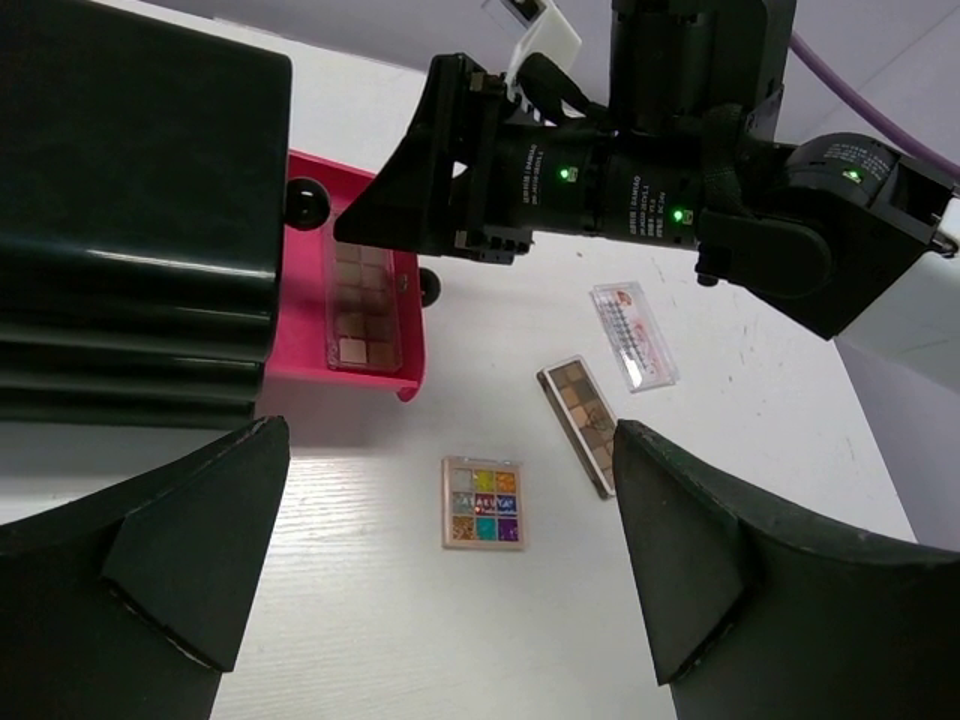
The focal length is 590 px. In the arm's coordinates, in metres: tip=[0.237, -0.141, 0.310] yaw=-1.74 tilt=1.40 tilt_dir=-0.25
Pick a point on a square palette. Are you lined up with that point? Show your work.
Square palette: pixel (482, 488)
Going straight down, the gripper lands at: (268, 585)
Gap right in the picture ~ 0.154 m
Gap up in the picture ~ 0.084 m
Picture right, in the arm's axes = (cos(yaw), sin(yaw)) = (cos(-1.74), sin(-1.74)) = (-0.168, -0.986)
Picture up, in the arm's axes = (-sin(yaw), cos(yaw)) = (0.986, -0.168)
Move = gap right * picture right + gap up * picture up = 0.154 * (-0.168, -0.986) + 0.084 * (0.986, -0.168) = (0.057, -0.166) m
Target = tip + move = (0.237, -0.141) + (0.057, -0.166) = (0.294, -0.307) m
Distance to move = sqrt(0.057**2 + (-0.166)**2) = 0.176 m
Lined up (within 0.02 m)? 0.176 >= 0.02, so no
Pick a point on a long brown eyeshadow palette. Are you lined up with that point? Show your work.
Long brown eyeshadow palette: pixel (585, 416)
Going straight down, the gripper lands at: (268, 585)
Gap right in the picture ~ 0.257 m
Gap up in the picture ~ 0.164 m
Picture right, in the arm's axes = (cos(yaw), sin(yaw)) = (cos(-1.74), sin(-1.74)) = (-0.168, -0.986)
Picture up, in the arm's axes = (-sin(yaw), cos(yaw)) = (0.986, -0.168)
Move = gap right * picture right + gap up * picture up = 0.257 * (-0.168, -0.986) + 0.164 * (0.986, -0.168) = (0.119, -0.281) m
Target = tip + move = (0.237, -0.141) + (0.119, -0.281) = (0.356, -0.422) m
Distance to move = sqrt(0.119**2 + (-0.281)**2) = 0.305 m
Lined up (within 0.02 m)? 0.305 >= 0.02, so no
